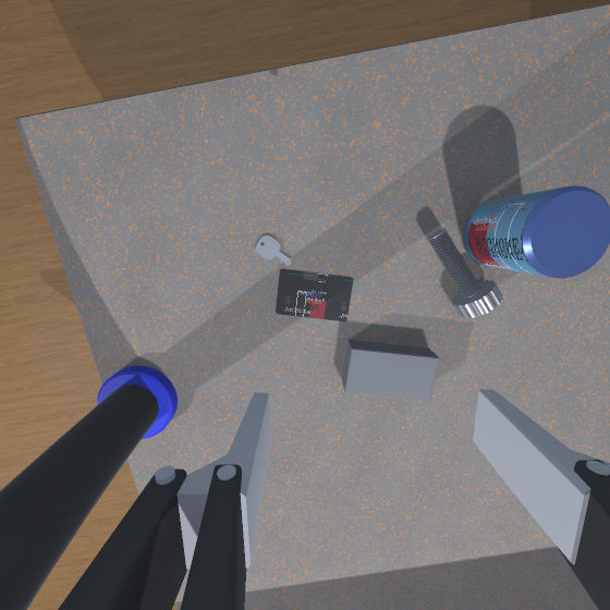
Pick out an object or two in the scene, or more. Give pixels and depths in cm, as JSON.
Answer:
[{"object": "block", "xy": [389, 369], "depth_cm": 36.9}, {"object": "bolt", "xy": [472, 292], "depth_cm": 35.2}, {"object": "card", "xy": [314, 295], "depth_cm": 38.3}, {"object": "can", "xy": [540, 232], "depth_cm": 26.3}, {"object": "key", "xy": [271, 249], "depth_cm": 36.9}]

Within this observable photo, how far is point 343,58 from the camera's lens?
33.2 cm

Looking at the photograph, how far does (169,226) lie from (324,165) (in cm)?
18.4

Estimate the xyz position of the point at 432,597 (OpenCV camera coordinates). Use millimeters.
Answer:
(189, 432, 482)

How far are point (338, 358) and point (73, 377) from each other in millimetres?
1367

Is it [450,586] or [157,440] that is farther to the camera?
[450,586]

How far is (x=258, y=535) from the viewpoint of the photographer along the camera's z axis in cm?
45.6

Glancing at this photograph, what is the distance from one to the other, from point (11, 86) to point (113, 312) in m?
1.284

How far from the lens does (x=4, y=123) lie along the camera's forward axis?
112.4cm

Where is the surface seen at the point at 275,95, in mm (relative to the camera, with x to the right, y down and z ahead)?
(-31, -218, 339)

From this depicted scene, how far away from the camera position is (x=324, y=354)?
400 millimetres

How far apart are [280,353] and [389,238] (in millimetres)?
187

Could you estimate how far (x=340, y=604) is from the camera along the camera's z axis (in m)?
0.483

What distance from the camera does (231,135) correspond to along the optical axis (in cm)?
34.7

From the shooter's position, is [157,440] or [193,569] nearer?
[193,569]

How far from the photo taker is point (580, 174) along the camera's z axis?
14.09 inches

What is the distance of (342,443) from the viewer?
0.426 meters
